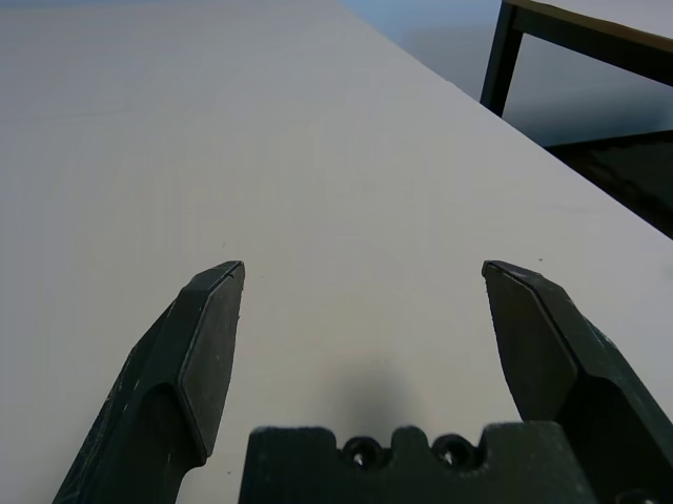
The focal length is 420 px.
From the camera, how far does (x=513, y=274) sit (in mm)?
107

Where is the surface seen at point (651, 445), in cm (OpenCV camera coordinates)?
(5.2, 3.1, 6.5)

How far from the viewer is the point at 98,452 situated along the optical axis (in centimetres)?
6.2

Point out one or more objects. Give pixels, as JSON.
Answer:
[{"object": "dark table leg", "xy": [501, 57]}]

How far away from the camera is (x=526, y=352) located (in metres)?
0.098

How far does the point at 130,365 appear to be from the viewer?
3.01 inches

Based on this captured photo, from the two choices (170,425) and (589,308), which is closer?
(170,425)

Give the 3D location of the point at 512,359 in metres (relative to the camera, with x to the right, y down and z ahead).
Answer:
(0.047, 0.028, 0.105)

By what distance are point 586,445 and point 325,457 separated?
0.057 m

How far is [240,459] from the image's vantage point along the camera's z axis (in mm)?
152

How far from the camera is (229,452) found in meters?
0.154

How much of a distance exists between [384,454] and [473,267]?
0.184 meters

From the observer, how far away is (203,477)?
14.7 centimetres

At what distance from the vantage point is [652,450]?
65 mm

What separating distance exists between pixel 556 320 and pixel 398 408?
93mm

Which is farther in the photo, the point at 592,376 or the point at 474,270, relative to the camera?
the point at 474,270
